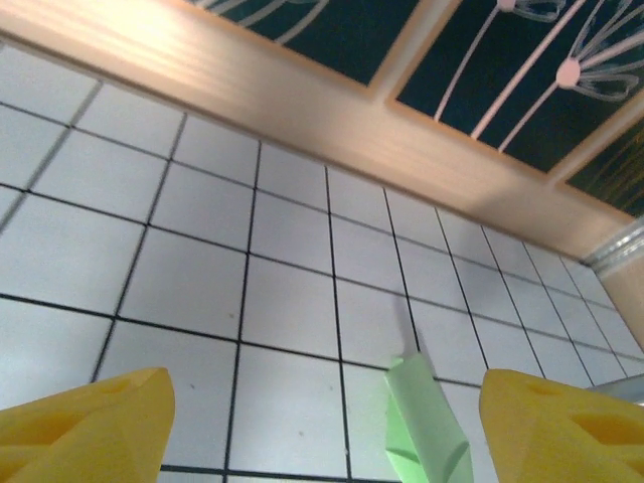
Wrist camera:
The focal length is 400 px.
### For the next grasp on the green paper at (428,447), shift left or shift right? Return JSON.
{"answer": "right"}

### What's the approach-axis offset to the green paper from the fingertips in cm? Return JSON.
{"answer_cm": 17.1}

